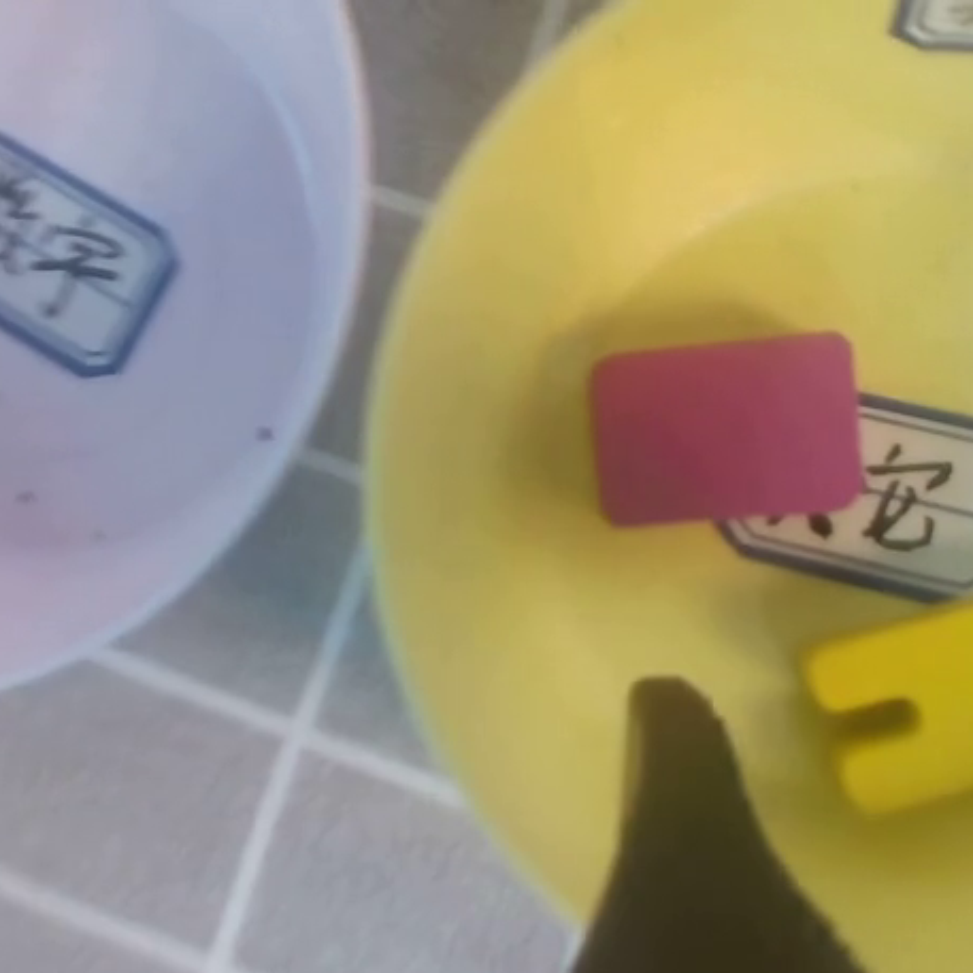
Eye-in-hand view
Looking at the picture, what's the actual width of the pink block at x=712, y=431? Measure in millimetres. 22 millimetres
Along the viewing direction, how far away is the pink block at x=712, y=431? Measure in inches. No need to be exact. 7 inches
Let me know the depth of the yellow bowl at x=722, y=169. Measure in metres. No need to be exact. 0.17 metres
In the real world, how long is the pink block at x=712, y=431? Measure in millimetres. 33 millimetres
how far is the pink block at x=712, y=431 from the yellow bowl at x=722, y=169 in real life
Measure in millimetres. 34 millimetres
